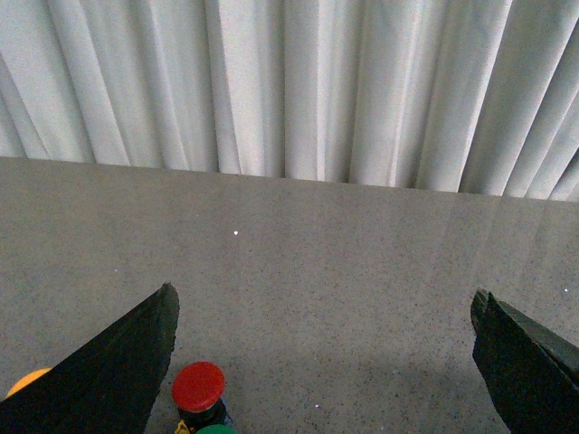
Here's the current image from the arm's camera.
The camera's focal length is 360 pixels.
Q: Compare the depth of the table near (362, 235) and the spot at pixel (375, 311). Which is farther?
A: The table near (362, 235)
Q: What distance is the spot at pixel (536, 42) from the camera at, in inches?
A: ~20 in
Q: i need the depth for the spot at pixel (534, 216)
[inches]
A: ~24 in
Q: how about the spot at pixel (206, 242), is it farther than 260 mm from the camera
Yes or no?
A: Yes
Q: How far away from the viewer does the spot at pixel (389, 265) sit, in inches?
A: ~19 in
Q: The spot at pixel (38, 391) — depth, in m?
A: ~0.06 m
